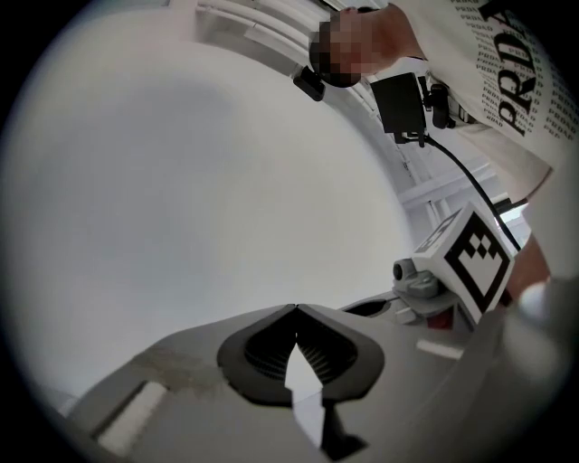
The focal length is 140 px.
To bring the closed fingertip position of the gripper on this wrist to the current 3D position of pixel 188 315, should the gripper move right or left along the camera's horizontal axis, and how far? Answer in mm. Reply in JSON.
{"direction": "left", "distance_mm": 193}

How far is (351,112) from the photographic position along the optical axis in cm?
115.6

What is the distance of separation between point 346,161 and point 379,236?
1.451ft

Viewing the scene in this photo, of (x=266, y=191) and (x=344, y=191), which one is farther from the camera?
(x=344, y=191)

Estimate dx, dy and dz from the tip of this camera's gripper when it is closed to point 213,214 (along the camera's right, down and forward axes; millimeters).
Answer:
(-167, -89, 145)

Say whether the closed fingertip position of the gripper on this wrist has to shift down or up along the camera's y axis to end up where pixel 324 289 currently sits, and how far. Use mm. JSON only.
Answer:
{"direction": "down", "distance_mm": 113}

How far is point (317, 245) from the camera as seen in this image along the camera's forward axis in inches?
15.43

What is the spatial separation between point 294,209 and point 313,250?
0.13m

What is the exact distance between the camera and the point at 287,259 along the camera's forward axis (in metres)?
0.33

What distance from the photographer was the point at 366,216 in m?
0.63

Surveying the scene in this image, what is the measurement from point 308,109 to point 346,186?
490 millimetres

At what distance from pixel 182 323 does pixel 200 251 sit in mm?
137

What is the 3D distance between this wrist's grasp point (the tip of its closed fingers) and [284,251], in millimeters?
220

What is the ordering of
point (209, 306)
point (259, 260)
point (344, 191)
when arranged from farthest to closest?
point (344, 191) > point (259, 260) > point (209, 306)

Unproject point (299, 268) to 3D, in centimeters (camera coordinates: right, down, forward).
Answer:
(2.0, 9.2, 34.2)

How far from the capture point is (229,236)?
264 millimetres

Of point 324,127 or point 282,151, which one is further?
point 324,127

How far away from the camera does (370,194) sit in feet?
2.38

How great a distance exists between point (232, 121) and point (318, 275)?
522 mm

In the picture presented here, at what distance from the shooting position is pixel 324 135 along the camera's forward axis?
1.971ft

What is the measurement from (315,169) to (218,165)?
1.092ft

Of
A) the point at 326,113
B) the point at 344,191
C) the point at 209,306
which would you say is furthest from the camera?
the point at 326,113

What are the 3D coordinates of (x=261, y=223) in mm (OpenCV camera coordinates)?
(-71, -20, 309)

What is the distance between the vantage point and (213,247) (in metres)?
0.24

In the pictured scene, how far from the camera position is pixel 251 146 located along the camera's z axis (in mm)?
342

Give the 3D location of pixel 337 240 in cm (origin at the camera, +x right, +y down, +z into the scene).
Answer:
(15.6, 3.0, 45.1)

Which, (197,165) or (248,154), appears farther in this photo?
(248,154)
